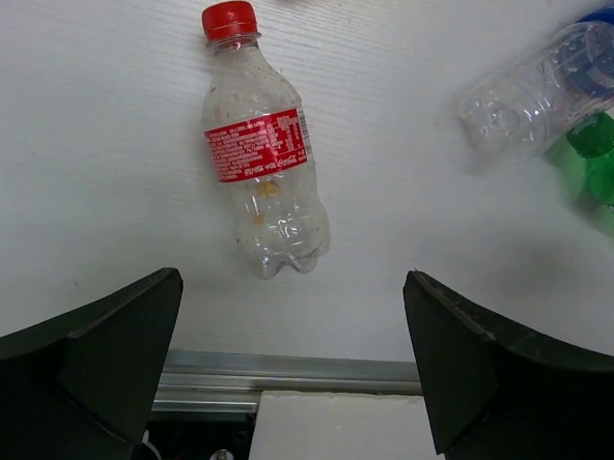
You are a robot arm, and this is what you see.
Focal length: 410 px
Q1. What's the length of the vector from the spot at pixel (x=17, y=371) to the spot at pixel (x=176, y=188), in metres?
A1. I get 0.215 metres.

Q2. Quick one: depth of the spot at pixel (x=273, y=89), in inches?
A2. Close to 8.7 inches.

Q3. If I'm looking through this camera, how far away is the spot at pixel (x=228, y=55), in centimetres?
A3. Maybe 22.6 centimetres.

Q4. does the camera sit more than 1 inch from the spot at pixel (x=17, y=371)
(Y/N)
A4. Y

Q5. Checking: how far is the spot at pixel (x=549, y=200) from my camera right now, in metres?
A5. Approximately 0.344 metres.

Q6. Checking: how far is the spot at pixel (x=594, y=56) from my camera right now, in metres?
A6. About 0.275 metres.

